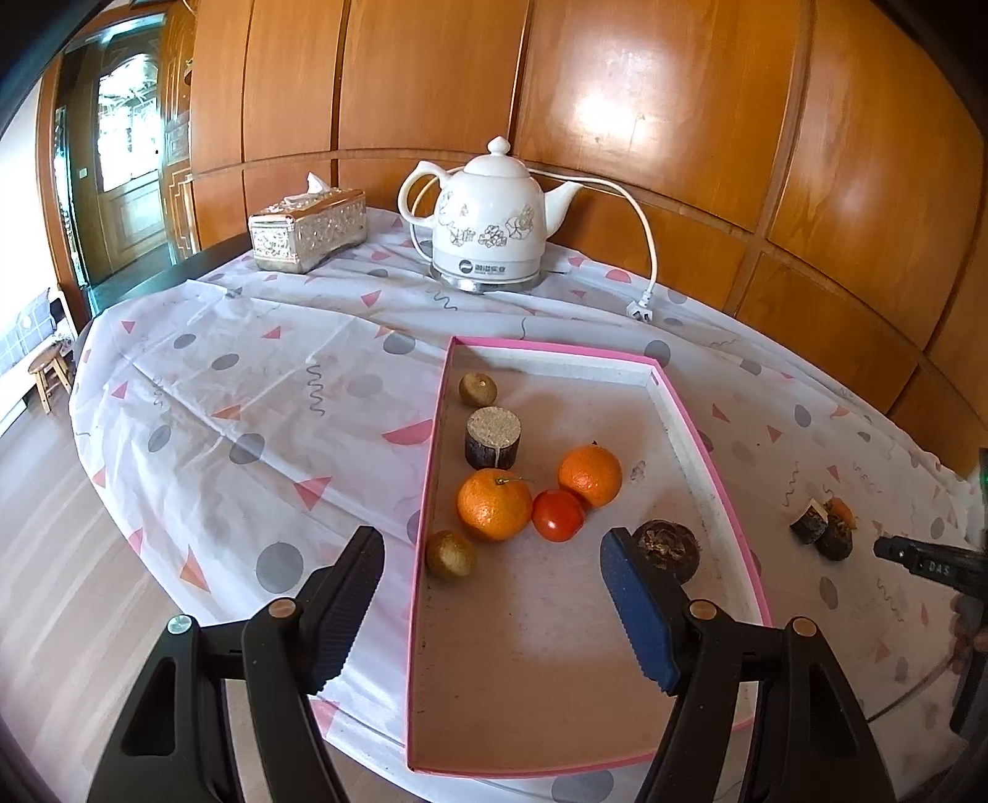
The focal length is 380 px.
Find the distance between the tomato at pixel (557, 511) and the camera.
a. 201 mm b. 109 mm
a.
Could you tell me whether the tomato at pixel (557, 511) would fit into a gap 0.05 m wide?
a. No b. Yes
b.
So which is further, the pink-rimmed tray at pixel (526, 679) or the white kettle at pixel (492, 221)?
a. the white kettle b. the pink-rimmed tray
a.
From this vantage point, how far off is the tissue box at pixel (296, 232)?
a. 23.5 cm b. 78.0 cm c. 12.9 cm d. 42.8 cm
d.
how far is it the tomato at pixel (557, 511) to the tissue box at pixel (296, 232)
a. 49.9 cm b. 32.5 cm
a.
